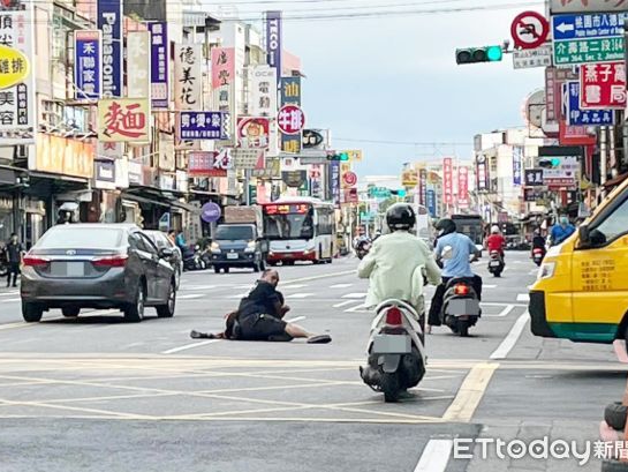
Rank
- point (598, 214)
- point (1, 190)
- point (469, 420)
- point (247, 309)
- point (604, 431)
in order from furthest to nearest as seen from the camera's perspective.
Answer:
1. point (1, 190)
2. point (247, 309)
3. point (598, 214)
4. point (469, 420)
5. point (604, 431)

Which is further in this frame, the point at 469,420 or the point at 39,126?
the point at 39,126

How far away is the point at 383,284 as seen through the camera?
38.5 feet

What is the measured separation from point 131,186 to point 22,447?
5524 cm

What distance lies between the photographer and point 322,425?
10.2m

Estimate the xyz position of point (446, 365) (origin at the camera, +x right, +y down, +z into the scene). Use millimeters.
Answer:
(1489, 1450, 15269)

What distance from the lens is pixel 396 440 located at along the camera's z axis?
945 cm

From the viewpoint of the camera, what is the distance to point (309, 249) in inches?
2680

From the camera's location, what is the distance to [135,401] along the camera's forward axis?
11762 millimetres

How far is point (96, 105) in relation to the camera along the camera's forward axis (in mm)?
50806

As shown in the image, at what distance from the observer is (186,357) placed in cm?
1633

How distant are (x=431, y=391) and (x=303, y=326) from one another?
990cm

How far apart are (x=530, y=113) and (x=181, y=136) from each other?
58.4 ft

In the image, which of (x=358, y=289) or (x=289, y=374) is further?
(x=358, y=289)

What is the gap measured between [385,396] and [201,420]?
1.86 m

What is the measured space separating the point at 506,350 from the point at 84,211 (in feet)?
153

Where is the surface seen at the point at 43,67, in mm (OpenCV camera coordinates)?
(-10300, -6399, 51750)

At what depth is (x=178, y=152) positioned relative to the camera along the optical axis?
78.3 meters

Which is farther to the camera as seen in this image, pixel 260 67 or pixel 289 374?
pixel 260 67

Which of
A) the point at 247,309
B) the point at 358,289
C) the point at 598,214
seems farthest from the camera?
the point at 358,289

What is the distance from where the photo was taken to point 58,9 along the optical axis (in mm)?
53905

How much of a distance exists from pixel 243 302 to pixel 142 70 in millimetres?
35571

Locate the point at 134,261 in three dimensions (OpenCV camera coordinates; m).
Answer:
(-2.97, 0.42, 22.51)
